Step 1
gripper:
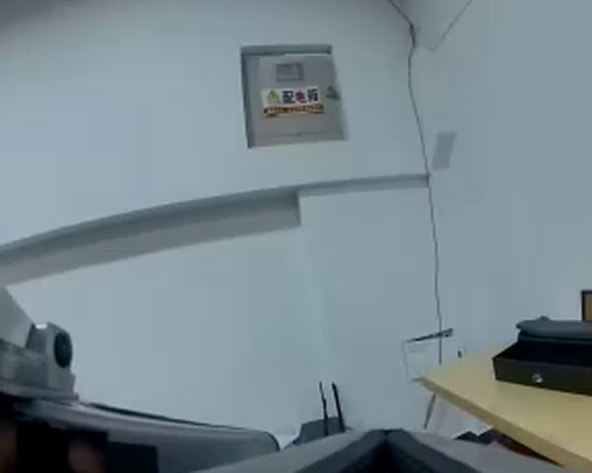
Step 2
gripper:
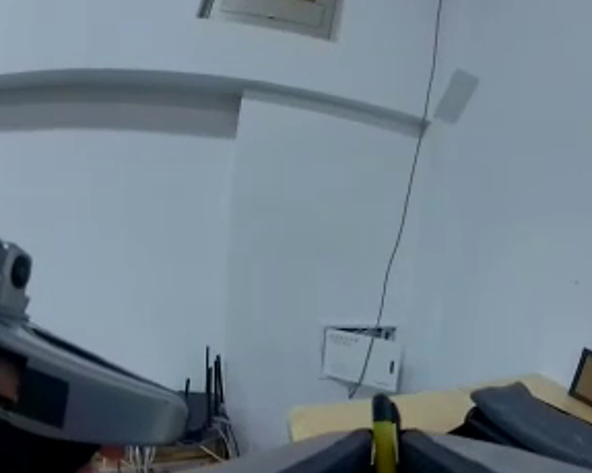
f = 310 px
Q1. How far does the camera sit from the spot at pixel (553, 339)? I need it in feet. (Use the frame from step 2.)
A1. 1.7

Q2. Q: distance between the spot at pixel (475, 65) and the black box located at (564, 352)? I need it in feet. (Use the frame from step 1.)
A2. 4.0

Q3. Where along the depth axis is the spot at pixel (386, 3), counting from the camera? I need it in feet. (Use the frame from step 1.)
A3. 5.3

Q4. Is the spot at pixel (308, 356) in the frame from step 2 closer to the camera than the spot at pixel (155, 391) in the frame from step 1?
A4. yep

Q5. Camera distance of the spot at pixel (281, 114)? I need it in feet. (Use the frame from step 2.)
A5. 3.4

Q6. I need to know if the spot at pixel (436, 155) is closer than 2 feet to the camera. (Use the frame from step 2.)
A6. nope

